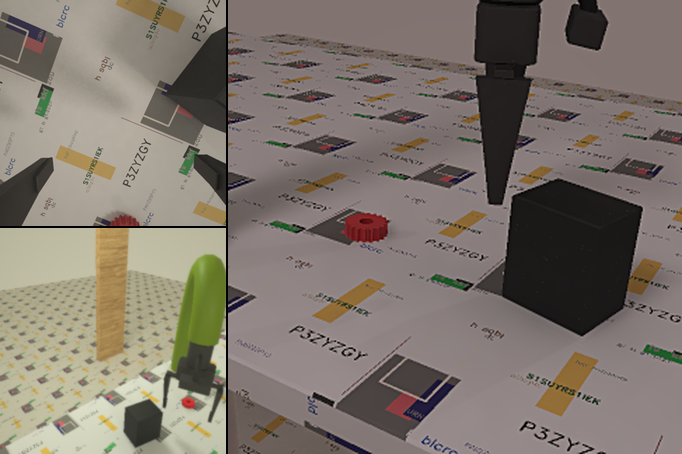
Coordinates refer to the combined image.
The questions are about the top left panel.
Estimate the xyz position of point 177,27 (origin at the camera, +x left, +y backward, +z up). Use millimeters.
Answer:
(-64, -170, 86)

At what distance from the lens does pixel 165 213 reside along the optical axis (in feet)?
0.660

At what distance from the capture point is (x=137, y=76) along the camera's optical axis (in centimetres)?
17.6

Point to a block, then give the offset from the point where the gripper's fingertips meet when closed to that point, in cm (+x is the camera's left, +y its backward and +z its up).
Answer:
(224, 81), offset (-5.7, 2.7, 5.5)

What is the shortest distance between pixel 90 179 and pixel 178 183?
101 millimetres

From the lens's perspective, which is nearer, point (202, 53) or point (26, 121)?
point (202, 53)

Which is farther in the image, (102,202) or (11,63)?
(102,202)

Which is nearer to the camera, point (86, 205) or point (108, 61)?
point (108, 61)

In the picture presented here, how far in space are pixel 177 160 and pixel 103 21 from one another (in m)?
0.169

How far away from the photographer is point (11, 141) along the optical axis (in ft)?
0.603

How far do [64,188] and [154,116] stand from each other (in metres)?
0.132

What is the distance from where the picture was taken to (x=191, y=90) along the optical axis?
0.128 m

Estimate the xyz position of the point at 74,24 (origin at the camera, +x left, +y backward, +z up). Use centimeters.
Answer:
(3.9, -16.7, 8.9)

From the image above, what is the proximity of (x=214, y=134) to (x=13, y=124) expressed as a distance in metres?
0.222

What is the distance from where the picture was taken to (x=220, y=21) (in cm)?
17.0

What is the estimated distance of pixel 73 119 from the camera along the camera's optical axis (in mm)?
182

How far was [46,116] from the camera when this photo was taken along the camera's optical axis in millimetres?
180

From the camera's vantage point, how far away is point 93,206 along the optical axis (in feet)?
0.649
